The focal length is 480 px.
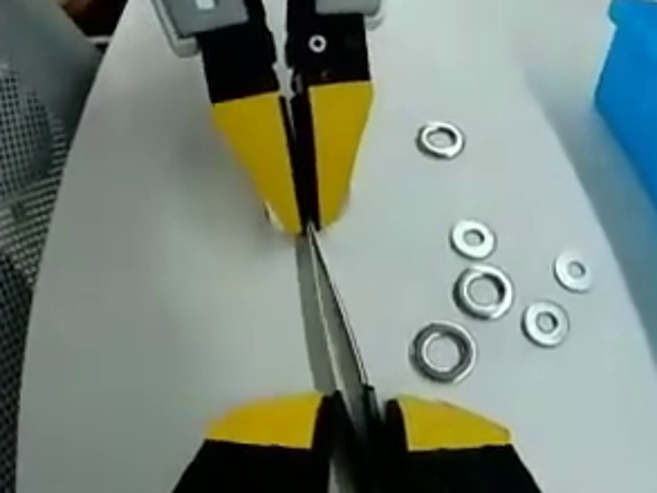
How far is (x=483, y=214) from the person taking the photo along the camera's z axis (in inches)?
6.39

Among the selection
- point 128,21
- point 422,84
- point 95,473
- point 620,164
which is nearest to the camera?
point 95,473

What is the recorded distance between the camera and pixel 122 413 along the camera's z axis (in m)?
0.130

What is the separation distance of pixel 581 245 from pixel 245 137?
120mm

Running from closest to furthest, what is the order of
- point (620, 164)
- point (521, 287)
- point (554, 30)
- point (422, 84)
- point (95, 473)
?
point (95, 473) → point (521, 287) → point (620, 164) → point (422, 84) → point (554, 30)

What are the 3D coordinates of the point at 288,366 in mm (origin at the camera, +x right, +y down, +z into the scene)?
(-12, 36, 137)

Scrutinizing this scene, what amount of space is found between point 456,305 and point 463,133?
0.255 ft

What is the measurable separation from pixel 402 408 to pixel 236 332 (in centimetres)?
5.9

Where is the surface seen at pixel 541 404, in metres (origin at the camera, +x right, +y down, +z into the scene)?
(0.061, 0.048, 0.125)

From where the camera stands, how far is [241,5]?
0.122 meters

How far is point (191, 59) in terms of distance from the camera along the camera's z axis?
22.1 cm

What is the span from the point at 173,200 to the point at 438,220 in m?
0.098

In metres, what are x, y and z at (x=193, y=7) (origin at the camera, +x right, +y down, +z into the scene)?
(-0.040, -0.067, 0.119)

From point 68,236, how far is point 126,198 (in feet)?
0.093

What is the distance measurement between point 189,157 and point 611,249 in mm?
166

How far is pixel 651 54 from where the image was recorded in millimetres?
138

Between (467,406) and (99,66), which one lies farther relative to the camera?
(99,66)

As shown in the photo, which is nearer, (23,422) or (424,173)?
(23,422)

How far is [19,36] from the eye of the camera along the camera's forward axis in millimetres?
190

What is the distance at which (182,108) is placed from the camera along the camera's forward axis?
20.1 cm

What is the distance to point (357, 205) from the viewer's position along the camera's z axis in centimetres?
16.8

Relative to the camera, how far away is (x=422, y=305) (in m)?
0.145

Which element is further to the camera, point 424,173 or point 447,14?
point 447,14
